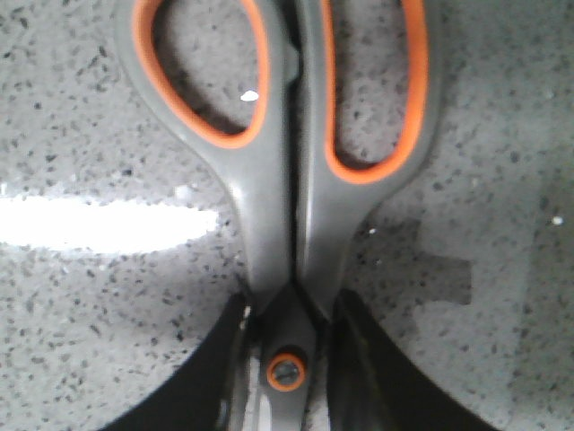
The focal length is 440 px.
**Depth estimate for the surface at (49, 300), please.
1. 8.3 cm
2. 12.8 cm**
2. 12.8 cm

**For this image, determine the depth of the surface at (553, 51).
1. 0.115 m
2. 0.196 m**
1. 0.115 m

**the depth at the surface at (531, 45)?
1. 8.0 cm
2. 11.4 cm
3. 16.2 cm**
2. 11.4 cm

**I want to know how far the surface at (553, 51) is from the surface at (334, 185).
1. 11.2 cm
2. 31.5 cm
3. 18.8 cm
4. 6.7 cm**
4. 6.7 cm

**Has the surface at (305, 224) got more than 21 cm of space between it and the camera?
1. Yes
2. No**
2. No

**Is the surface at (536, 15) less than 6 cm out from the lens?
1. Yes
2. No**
2. No

